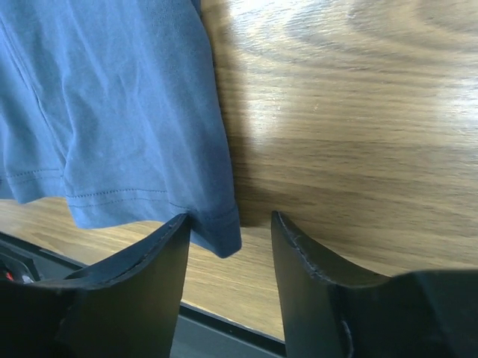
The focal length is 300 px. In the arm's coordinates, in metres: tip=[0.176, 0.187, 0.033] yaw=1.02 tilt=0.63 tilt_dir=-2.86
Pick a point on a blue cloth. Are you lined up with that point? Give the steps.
Blue cloth: at (112, 127)
Going straight down, the gripper lands at: (230, 219)
Error right in the picture ≈ -0.074 m
Error up in the picture ≈ 0.038 m
Picture right, in the arm's axes = (cos(yaw), sin(yaw)) = (cos(1.02), sin(1.02)) = (0.523, 0.852)
Picture up, in the arm's axes = (-sin(yaw), cos(yaw)) = (-0.852, 0.523)
Move = error right × picture right + error up × picture up = -0.074 × (0.523, 0.852) + 0.038 × (-0.852, 0.523) = (-0.071, -0.043) m
New position = tip + move = (0.176, 0.187) + (-0.071, -0.043) = (0.105, 0.144) m
Distance to move = √((-0.071)² + (-0.043)²) = 0.083 m
Lined up (within 0.02 m)? 0.083 ≥ 0.02, so no
